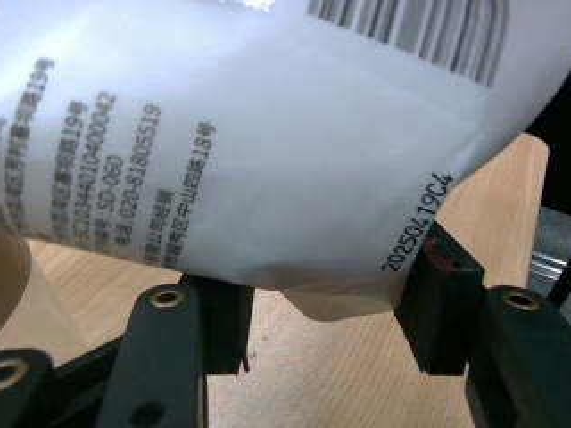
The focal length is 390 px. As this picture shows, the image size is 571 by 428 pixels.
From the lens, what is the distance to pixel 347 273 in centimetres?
6.4

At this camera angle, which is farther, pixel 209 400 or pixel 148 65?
pixel 209 400

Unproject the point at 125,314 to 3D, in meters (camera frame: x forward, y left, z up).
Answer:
(0.185, 0.077, -0.048)

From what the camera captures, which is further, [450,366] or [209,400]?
[209,400]

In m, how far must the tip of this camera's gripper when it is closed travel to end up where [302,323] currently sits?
0.078

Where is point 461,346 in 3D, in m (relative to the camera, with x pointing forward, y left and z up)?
(0.073, -0.033, -0.025)

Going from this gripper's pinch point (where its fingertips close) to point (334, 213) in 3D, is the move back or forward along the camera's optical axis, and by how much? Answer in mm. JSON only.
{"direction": "back", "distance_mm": 57}

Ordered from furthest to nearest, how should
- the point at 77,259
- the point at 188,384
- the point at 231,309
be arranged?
the point at 77,259
the point at 231,309
the point at 188,384

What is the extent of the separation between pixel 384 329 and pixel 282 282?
127 mm

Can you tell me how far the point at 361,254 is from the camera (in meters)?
0.062

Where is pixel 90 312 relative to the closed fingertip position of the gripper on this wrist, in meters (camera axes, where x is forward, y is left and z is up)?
(0.073, 0.104, -0.041)

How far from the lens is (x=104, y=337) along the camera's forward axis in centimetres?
17.5

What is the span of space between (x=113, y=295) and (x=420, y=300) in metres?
0.167

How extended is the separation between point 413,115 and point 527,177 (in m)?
0.258

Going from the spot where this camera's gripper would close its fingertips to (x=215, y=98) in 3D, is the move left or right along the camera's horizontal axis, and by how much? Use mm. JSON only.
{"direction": "left", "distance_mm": 18}

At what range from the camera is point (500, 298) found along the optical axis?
66 millimetres

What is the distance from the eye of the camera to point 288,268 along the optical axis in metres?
0.061

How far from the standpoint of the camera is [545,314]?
62mm

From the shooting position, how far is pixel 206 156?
5.5 centimetres

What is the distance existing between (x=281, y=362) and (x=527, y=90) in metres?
0.135

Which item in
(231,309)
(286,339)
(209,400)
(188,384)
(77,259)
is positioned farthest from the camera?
(77,259)

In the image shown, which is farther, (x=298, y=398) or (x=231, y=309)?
(x=298, y=398)

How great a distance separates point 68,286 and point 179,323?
6.95 inches

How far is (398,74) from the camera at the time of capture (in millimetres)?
54

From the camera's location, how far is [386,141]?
5.5 cm

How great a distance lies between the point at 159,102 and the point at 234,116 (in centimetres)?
1.1

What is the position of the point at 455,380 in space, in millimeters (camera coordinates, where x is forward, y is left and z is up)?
(156, -69, -67)
